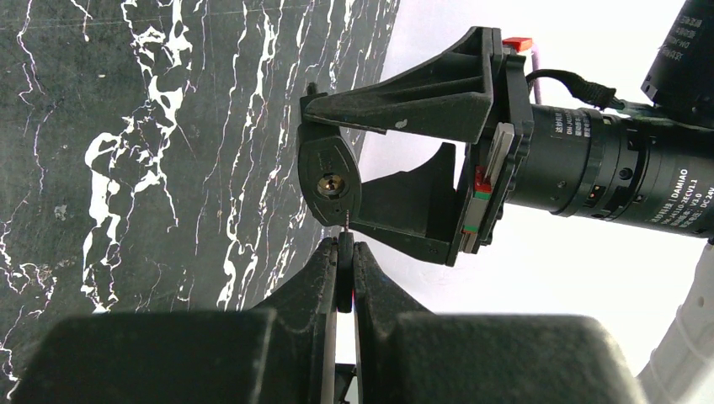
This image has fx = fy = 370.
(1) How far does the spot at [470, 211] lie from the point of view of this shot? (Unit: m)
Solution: roughly 0.181 m
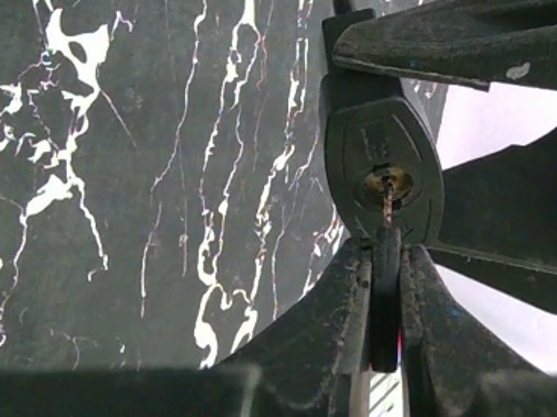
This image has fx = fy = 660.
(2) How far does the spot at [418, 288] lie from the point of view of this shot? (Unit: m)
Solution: roughly 0.110 m
